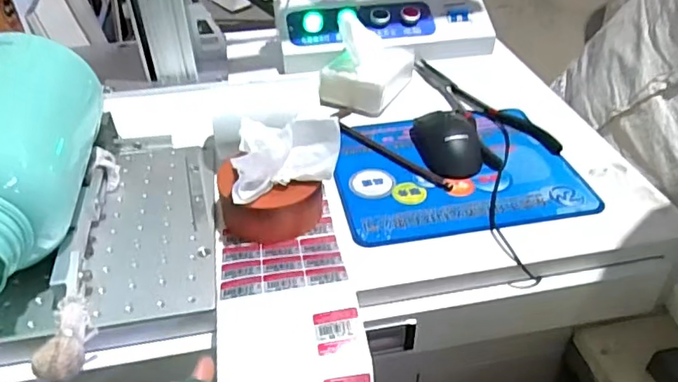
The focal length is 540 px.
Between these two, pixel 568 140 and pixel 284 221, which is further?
pixel 568 140

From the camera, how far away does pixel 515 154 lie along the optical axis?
0.602 meters

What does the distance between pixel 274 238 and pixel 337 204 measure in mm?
81

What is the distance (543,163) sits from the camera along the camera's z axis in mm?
594

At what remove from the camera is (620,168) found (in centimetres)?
58.9

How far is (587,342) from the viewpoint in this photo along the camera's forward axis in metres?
0.549

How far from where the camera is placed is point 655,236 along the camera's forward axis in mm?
513

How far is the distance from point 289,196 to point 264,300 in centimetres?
10.5

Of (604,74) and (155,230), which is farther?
(604,74)

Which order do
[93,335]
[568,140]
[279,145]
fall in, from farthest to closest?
[568,140]
[279,145]
[93,335]

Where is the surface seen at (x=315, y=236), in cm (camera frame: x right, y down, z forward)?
(-2.2, 4.4, 51.1)

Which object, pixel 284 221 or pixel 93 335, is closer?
pixel 93 335

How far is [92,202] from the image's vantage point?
0.512 m

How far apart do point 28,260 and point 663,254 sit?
57.1 centimetres

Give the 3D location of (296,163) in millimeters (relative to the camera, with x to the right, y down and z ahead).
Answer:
(-39, -26, 503)

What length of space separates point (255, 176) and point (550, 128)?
372 mm

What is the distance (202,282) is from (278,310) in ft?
0.266

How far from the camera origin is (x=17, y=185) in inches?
16.54

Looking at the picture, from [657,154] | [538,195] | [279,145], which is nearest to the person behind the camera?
[279,145]

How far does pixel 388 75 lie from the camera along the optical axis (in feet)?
2.257

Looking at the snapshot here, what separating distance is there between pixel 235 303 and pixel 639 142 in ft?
2.310

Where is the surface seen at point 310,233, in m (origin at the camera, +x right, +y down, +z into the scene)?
(-0.028, 0.041, 0.516)

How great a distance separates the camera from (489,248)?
0.493 metres
